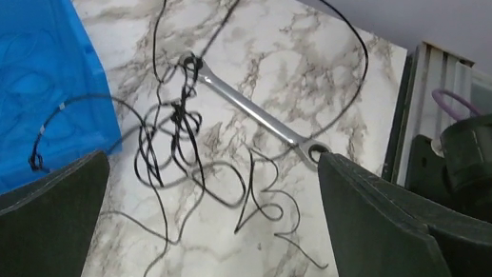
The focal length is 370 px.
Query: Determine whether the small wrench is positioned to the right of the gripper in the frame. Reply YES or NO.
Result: YES
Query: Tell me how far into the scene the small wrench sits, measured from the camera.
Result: about 45.2 centimetres
